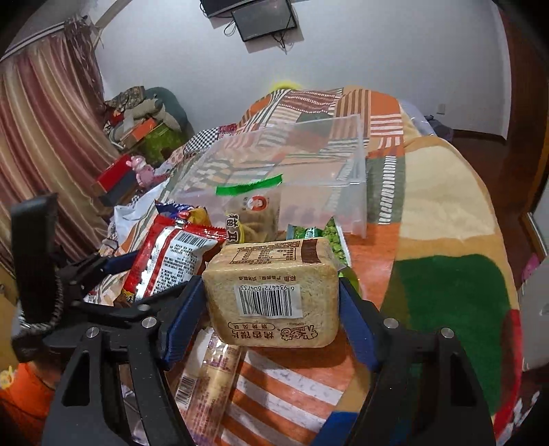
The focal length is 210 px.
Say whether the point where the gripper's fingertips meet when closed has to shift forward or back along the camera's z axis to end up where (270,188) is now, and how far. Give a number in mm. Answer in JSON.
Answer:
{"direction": "forward", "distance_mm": 58}

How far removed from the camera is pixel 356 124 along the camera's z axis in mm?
252

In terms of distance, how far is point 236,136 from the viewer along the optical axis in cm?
34.3

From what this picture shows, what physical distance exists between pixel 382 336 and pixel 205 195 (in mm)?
232

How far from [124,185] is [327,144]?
1190 mm

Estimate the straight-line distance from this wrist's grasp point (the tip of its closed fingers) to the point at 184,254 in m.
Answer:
0.085

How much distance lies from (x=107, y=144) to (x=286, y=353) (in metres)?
2.051

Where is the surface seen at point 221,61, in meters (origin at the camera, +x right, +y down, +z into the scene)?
(-0.357, -1.263, 1.222)

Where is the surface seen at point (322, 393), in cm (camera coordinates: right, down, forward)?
(3.8, 11.8, 11.3)

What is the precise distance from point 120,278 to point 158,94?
1759 mm

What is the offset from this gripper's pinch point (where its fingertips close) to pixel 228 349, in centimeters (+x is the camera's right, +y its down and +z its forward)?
(-3.3, 5.9, 1.7)

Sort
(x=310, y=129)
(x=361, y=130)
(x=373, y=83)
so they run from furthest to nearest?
(x=373, y=83), (x=310, y=129), (x=361, y=130)

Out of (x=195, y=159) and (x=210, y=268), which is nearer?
(x=210, y=268)

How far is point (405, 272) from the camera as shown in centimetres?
16.3

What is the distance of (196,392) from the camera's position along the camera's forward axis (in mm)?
118

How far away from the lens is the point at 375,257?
18.8 centimetres

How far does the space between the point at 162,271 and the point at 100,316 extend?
0.076 m

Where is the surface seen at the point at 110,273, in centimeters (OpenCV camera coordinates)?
(-15.6, 4.5, 16.4)

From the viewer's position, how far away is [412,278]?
15.6cm

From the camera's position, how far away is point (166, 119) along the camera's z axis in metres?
1.454

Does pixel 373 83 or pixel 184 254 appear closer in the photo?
pixel 184 254

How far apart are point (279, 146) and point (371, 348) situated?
320 mm

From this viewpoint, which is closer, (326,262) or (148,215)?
(326,262)

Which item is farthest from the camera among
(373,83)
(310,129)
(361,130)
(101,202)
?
(373,83)

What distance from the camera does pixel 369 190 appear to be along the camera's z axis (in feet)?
0.811

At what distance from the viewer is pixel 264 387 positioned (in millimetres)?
129

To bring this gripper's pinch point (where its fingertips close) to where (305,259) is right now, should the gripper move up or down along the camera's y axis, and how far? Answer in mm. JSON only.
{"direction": "up", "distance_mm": 21}
